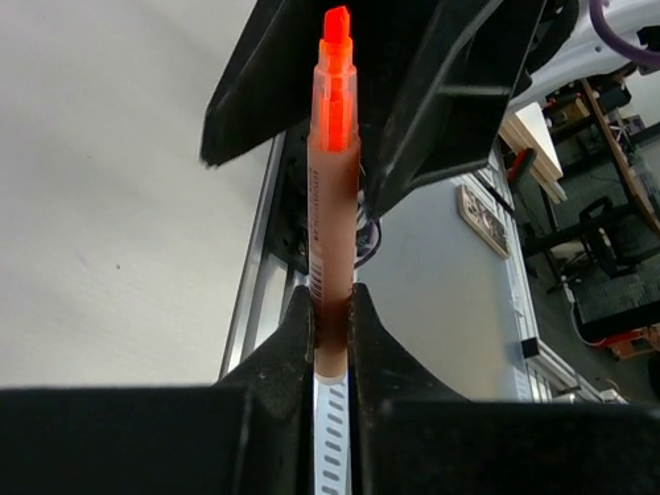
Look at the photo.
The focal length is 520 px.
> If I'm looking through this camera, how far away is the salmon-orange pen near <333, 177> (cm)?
10.6
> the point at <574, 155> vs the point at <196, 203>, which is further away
point at <574, 155>
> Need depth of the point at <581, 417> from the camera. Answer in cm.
3.4
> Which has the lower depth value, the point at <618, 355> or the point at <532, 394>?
point at <532, 394>
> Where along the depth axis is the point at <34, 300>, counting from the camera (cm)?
28.4
